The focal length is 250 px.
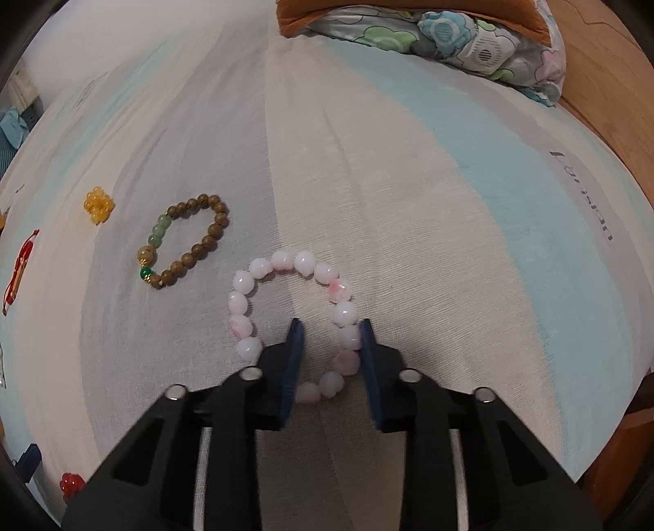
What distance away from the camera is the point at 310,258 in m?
0.127

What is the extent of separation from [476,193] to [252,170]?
16.6 cm

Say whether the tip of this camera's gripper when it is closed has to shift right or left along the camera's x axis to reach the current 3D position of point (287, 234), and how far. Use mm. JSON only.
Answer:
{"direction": "left", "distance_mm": 27}

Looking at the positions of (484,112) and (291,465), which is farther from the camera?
(484,112)

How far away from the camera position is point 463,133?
207 millimetres

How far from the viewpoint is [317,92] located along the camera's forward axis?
0.236 meters

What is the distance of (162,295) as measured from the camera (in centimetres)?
11.6

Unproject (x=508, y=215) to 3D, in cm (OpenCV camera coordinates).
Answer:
(13.3, -3.9, 15.6)

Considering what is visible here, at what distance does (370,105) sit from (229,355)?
25.3 cm

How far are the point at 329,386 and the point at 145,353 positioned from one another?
9.9 cm

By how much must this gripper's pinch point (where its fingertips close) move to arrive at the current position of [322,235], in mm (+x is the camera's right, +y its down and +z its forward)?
(-8, -53, 9)

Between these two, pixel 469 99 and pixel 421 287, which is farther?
pixel 469 99

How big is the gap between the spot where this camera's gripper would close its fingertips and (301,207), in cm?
7.7

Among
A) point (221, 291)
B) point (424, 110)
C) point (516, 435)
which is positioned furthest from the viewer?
point (424, 110)

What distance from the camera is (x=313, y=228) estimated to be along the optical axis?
0.461 ft

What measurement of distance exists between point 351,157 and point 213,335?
0.488ft

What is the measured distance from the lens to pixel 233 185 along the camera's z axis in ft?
0.506

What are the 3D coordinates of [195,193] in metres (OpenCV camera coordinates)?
(-0.096, -0.050, 0.150)

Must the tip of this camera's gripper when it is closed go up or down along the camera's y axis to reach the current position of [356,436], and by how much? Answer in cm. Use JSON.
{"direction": "down", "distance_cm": 4.0}

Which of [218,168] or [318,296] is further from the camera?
[218,168]

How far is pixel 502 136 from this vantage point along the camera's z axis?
21.8 centimetres

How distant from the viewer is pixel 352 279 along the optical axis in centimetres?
12.7

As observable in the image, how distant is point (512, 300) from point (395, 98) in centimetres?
24.6

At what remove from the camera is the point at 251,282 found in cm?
12.2

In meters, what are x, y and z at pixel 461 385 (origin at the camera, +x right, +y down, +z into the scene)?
(0.064, 0.060, 0.104)

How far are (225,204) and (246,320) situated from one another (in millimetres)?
78

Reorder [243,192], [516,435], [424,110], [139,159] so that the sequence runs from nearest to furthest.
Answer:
1. [516,435]
2. [243,192]
3. [139,159]
4. [424,110]
